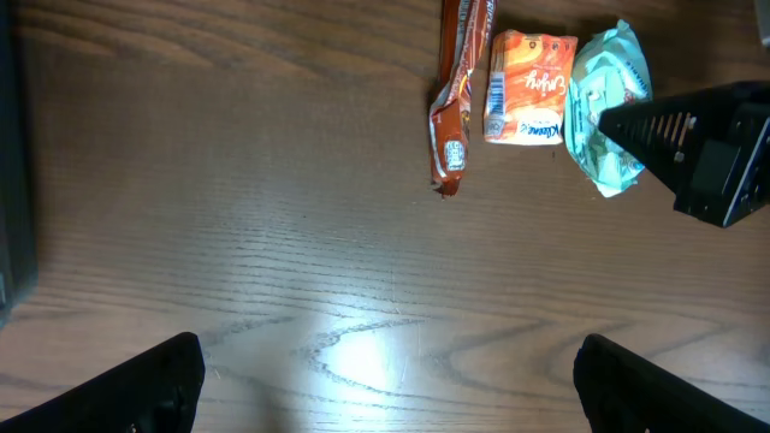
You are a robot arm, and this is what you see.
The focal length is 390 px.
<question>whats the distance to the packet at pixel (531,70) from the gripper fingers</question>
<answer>22.9 centimetres</answer>
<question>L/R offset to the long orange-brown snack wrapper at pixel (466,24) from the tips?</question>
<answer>Right by 4.9 centimetres</answer>
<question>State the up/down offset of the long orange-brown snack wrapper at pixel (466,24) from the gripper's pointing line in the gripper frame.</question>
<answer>Up by 7.3 centimetres</answer>
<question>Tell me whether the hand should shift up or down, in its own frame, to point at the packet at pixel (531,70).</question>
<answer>Up</answer>
